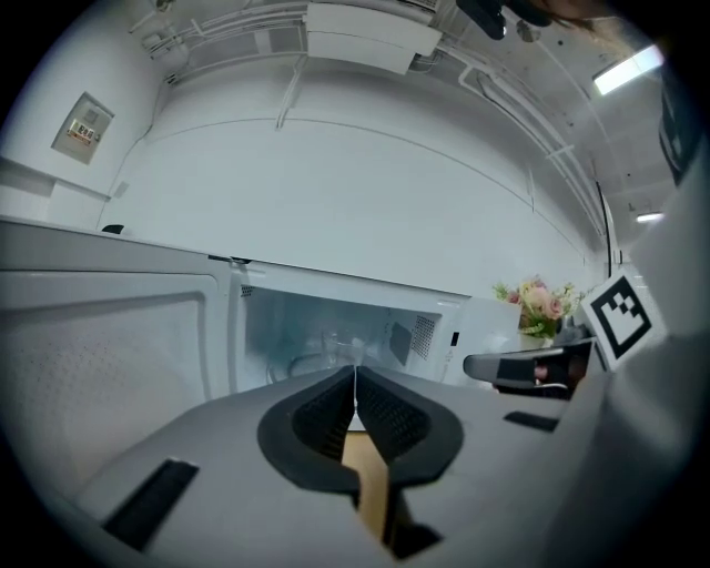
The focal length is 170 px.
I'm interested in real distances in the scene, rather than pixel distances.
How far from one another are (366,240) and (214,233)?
1.019 meters

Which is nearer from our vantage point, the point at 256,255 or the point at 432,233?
the point at 256,255

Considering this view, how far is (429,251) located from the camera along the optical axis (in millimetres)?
1105

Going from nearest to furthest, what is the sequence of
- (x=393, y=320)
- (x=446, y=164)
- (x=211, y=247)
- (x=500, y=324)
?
(x=500, y=324) → (x=393, y=320) → (x=211, y=247) → (x=446, y=164)

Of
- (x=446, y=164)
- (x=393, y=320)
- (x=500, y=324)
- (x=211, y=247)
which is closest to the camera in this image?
(x=500, y=324)

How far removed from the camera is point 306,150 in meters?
0.968

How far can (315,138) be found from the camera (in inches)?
38.24

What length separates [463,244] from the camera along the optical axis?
1.141 m

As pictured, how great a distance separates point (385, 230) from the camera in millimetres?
1059

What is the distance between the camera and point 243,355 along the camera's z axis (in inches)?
8.52

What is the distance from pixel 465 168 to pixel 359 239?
119.0 centimetres

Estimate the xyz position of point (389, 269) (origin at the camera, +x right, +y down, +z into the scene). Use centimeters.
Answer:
(23.2, -9.5, 107.2)

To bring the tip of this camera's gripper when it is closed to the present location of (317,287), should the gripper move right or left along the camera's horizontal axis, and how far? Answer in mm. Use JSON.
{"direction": "left", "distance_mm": 54}

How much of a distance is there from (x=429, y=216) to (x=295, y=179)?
961 millimetres

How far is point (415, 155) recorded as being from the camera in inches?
42.17

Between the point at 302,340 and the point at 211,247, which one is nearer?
the point at 302,340

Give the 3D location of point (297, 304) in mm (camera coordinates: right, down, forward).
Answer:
(-160, 60, 460)

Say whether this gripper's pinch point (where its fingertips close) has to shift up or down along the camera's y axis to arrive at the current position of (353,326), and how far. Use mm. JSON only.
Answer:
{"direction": "down", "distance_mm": 75}

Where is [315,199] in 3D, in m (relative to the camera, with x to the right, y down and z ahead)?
(-0.247, -0.542, 0.992)

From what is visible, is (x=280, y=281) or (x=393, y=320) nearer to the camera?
(x=280, y=281)

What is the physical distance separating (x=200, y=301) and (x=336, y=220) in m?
0.971

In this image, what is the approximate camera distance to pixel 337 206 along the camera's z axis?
101.3 centimetres

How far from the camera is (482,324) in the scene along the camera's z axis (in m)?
0.202

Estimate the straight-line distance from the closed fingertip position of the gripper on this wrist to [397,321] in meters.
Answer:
0.307

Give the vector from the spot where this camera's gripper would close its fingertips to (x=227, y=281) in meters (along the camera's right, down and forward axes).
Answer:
(-0.162, -0.056, 0.067)

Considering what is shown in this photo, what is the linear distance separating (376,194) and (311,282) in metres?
1.047

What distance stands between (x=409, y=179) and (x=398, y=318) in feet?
3.687
